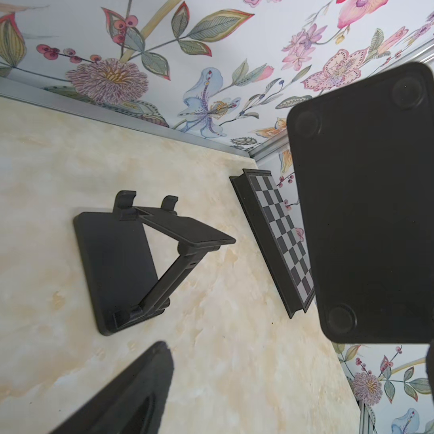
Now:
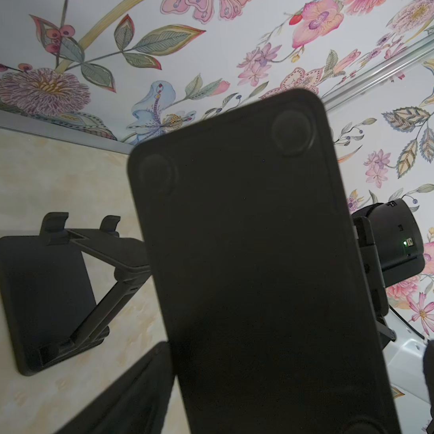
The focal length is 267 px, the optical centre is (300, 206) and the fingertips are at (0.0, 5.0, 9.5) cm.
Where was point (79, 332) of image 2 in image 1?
[146, 301]
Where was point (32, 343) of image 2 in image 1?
[107, 307]
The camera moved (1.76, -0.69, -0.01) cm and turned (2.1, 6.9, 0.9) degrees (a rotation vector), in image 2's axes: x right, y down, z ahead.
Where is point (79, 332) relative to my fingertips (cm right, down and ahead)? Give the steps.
Match in image 1: (146, 301)
Lens distortion: small
Corrected for the turn = (146, 301) rotated by (-2.1, -6.9, -0.9) degrees = (99, 324)
Shift in x = 99 - 79 = 20 px
Pixels from centre = 99 - 300 = -201 px
Depth = (focal length * move right - pixels from centre * move ahead) / shift = (267 * 1.76 - (-201) * (-0.01)) / 20 = (469.92 - 2.01) / 20 = 467.91 / 20 = 23.4 cm
Right of the camera ~ -19.5 cm
Down from the camera ~ 10.4 cm
Offset = (right, down, depth) - fingertips = (-19.5, 10.4, 23.4) - (0.0, 5.0, 9.5) = (-19.5, 5.4, 13.9) cm
Between the fingers? no
